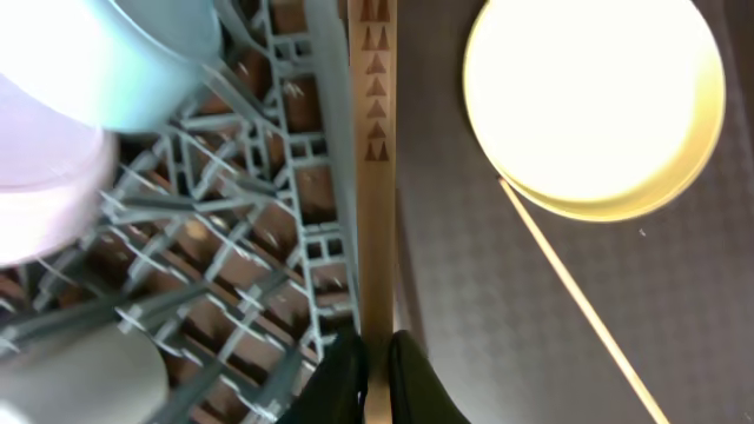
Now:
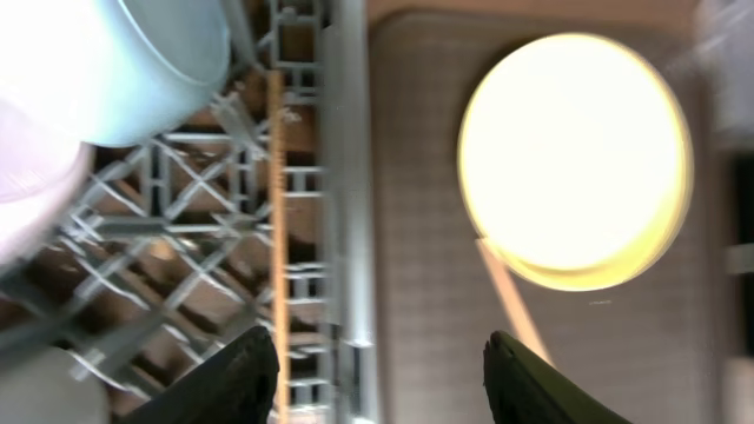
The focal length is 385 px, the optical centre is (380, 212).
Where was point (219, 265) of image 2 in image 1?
[246, 236]
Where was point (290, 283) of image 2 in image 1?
[313, 245]
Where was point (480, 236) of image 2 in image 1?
[499, 176]
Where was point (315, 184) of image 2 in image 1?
[324, 149]
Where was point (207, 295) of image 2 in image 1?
[240, 265]
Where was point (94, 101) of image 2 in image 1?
[100, 86]
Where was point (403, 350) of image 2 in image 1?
[434, 301]
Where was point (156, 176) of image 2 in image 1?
[179, 161]
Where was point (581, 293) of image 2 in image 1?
[619, 227]
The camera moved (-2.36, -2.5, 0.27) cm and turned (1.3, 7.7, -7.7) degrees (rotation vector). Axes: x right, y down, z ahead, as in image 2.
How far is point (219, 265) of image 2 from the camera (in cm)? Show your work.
Match in image 1: (246, 236)
Lens distortion: small
With the camera's turn undone = (246, 236) rotated by (-1.3, -7.7, 7.7) degrees = (182, 224)
Disparity in y = 224 - 265 = -41 px
Pixels from centre = 224 - 212 = 12 px
Depth = (focal length × move down - pixels from centre × move ahead) / disparity = (385 × (-2.5) - 12 × 0.27) / (-41) = (-962.5 - 3.24) / (-41) = -965.74 / (-41) = 23.6 cm
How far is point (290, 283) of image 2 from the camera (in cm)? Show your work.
Match in image 1: (313, 245)
Lens distortion: small
With the camera's turn undone = (313, 245) rotated by (-1.3, -7.7, 7.7) degrees = (253, 242)
Disparity in y = 242 - 283 = -41 px
Pixels from centre = 242 - 212 = 30 px
Depth = (focal length × move down - pixels from centre × move ahead) / disparity = (385 × (-2.5) - 30 × 0.27) / (-41) = (-962.5 - 8.1) / (-41) = -970.6 / (-41) = 23.7 cm
